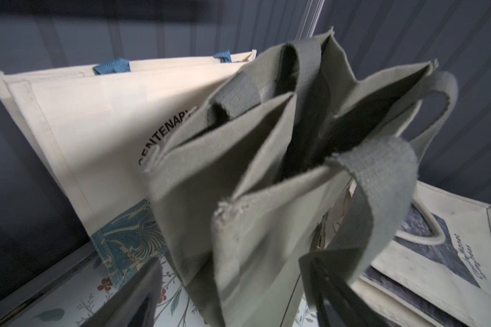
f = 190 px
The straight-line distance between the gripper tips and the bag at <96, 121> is 17.4cm.
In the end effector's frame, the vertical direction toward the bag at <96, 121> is up.
